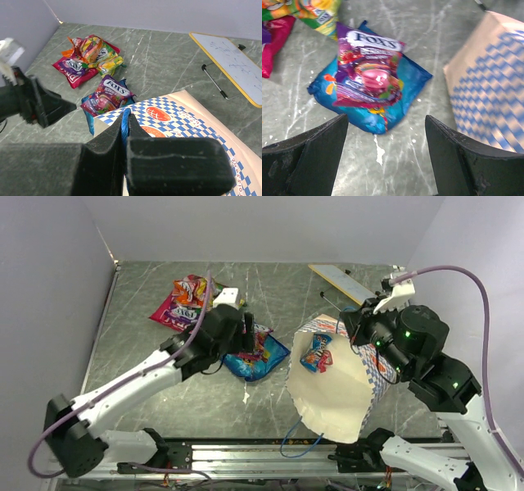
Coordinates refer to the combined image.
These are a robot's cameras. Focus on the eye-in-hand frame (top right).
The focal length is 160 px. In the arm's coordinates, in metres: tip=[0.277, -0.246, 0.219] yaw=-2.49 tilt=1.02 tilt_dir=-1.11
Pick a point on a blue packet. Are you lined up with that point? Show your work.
Blue packet: at (411, 79)
Spot straight below the gripper: (370, 119)
Offset right in the picture: about 0.092 m
Offset up in the picture: about 0.086 m
Picture right, in the arm's axes = (cos(yaw), sin(yaw)) = (cos(-2.49), sin(-2.49)) = (-0.795, -0.606)
Picture up, in the arm's axes = (-sin(yaw), cos(yaw)) = (0.606, -0.795)
Move = offset right * picture right + offset up * picture up = 0.092 * (-0.795, -0.606) + 0.086 * (0.606, -0.795) = (-0.021, -0.124) m
Goal = tip + move = (0.277, -0.246) + (-0.021, -0.124) = (0.256, -0.370) m
Length of the move = sqrt((-0.021)^2 + (-0.124)^2) = 0.126 m
Lined up (within 0.02 m)? 0.126 >= 0.02, so no
